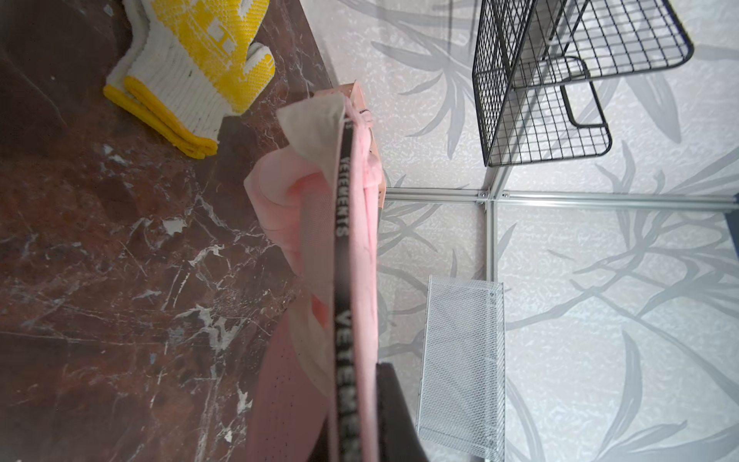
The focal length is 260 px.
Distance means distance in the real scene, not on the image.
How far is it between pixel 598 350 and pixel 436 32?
0.775 metres

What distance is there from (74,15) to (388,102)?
1.665 feet

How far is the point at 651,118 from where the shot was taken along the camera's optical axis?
0.524m

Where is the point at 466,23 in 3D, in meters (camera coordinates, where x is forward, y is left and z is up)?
(0.426, -0.162, 0.317)

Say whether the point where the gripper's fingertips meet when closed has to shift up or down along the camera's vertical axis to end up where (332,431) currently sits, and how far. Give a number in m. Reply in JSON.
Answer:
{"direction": "up", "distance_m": 0.019}

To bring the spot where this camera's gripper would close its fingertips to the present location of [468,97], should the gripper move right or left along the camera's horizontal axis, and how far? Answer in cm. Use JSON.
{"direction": "right", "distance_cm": 21.1}

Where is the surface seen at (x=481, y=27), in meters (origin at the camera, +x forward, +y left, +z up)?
(0.398, -0.174, 0.291)

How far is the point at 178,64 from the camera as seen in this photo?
0.689 feet

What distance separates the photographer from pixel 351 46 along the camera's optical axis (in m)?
0.485

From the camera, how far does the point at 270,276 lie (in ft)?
1.210

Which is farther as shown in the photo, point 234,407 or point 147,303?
point 234,407

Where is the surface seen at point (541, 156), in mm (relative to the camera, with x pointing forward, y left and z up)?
(663, -444, 175)

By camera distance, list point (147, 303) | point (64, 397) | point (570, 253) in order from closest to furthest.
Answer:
point (64, 397) → point (147, 303) → point (570, 253)

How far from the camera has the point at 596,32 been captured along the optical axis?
0.409 meters

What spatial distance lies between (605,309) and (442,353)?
431mm

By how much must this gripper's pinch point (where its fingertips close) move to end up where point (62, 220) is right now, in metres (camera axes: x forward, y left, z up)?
(0.068, 0.193, 0.056)

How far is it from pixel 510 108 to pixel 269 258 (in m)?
0.550

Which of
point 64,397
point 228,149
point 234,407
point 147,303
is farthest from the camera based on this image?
point 234,407

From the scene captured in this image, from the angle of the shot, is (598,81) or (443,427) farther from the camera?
(443,427)

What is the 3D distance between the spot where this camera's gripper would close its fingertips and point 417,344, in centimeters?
69.9

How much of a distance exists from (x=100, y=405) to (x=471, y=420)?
691 mm

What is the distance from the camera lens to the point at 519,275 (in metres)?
0.740

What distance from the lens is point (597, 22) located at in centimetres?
39.7

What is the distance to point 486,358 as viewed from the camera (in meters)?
0.659

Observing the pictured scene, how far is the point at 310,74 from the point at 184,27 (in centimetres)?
24.6

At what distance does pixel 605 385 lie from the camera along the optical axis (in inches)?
24.20

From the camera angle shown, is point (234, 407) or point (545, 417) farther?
point (545, 417)
